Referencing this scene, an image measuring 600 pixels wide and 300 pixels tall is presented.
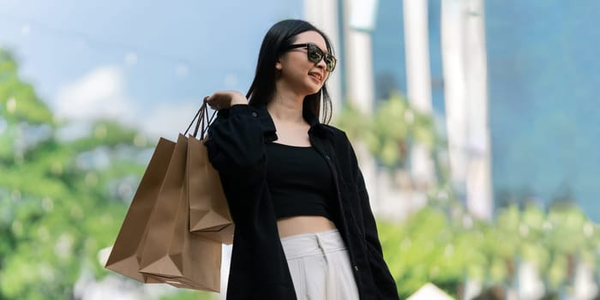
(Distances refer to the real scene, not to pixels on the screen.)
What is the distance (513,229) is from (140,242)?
30.3 ft

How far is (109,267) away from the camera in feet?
10.1

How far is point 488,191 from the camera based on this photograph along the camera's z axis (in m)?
12.1

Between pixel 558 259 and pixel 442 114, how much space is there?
1.59 m

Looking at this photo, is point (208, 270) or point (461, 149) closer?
point (208, 270)

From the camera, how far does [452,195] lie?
12.0 m

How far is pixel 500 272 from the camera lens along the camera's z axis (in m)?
12.1

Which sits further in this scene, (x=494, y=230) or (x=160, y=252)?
(x=494, y=230)

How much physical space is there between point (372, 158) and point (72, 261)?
2.67 meters

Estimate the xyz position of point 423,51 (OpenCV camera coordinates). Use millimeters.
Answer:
(1051, -839, 11924)

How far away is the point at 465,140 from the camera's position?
40.0 ft

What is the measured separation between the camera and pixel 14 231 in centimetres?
1129

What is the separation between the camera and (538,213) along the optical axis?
11.9m

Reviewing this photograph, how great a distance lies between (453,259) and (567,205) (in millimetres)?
1058

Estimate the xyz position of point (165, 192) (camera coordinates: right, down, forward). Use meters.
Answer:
(-0.30, 0.09, 3.12)

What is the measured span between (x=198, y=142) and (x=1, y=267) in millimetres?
8490

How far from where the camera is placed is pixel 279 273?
2.87 meters

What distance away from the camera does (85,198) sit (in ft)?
36.9

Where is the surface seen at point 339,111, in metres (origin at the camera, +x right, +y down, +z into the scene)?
(0.34, -0.32, 11.89)

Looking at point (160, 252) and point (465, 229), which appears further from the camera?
point (465, 229)

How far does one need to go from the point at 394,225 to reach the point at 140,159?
88.8 inches
